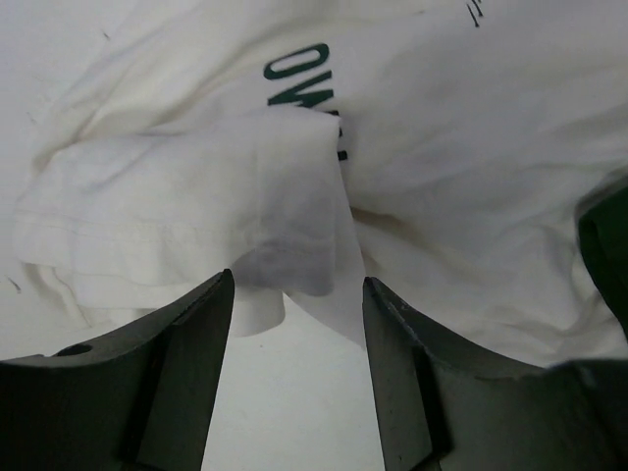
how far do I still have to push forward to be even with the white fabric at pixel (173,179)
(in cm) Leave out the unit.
3.0
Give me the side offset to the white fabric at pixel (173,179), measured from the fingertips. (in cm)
left: 4.8
